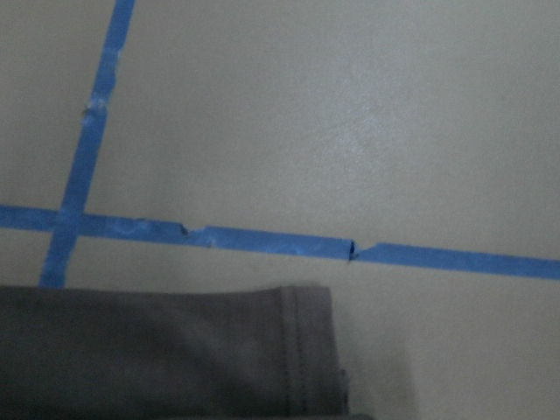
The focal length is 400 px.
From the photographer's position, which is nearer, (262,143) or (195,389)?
(195,389)

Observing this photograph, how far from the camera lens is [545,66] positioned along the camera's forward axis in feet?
0.83

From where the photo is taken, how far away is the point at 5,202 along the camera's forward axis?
0.18m

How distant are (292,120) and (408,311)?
0.11 meters

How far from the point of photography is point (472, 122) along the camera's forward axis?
0.748 ft

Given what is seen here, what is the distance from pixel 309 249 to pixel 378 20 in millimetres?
153

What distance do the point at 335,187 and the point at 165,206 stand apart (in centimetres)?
8.2

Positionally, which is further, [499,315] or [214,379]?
[499,315]

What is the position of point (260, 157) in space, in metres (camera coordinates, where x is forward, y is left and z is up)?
(0.201, 0.010, 0.025)

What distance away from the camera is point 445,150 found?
0.715 feet

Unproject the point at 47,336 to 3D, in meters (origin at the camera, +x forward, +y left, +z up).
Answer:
(0.167, 0.096, -0.053)

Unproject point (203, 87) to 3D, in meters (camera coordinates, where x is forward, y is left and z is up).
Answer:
(0.211, 0.040, 0.063)

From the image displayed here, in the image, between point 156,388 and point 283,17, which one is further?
point 283,17

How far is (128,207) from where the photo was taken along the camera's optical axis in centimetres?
18.2

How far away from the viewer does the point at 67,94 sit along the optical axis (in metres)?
0.20

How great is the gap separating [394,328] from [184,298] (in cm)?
9.3

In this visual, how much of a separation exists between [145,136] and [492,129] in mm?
187

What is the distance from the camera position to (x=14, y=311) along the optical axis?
168 millimetres

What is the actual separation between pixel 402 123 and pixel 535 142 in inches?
3.13

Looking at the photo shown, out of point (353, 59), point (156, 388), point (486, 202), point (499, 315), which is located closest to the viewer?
point (156, 388)

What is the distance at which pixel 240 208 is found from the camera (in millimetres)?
189

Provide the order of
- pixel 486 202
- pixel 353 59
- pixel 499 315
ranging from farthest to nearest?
pixel 353 59 > pixel 486 202 > pixel 499 315

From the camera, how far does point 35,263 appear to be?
17.0 cm
